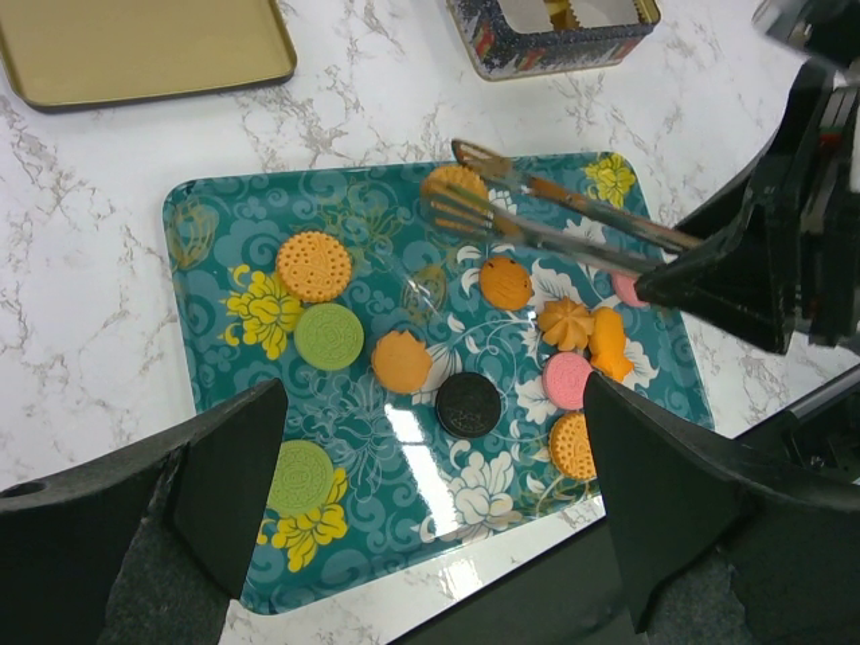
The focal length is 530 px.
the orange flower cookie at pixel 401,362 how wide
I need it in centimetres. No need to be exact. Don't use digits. Four centimetres.
